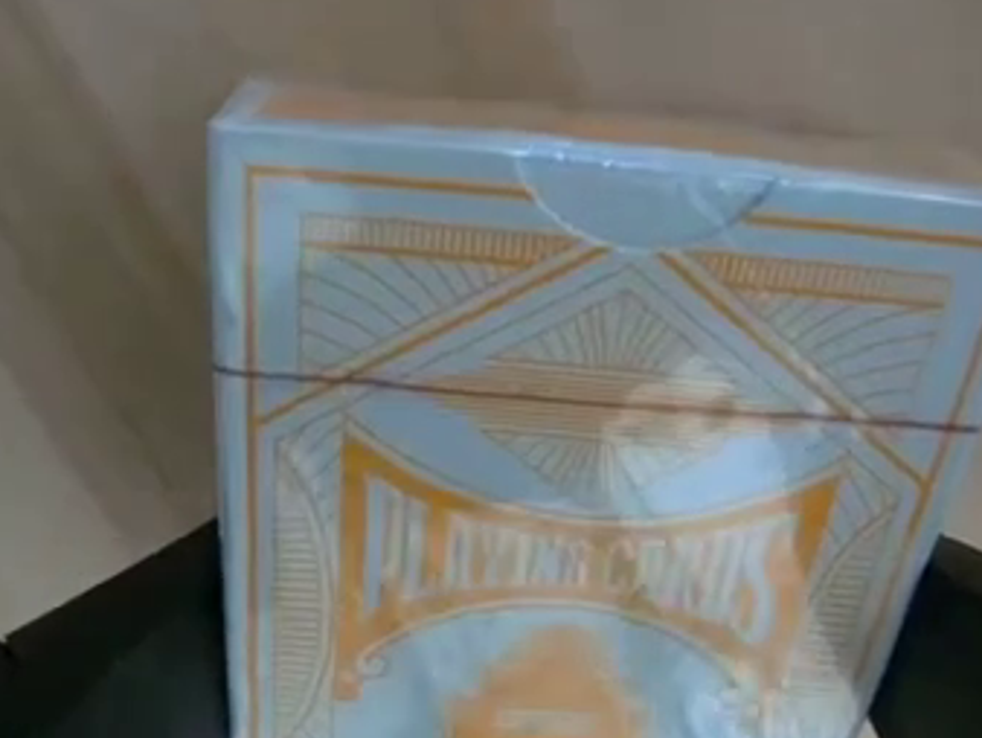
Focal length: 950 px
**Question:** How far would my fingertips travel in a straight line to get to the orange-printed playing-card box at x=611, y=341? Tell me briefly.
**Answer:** 1.6 inches in a straight line.

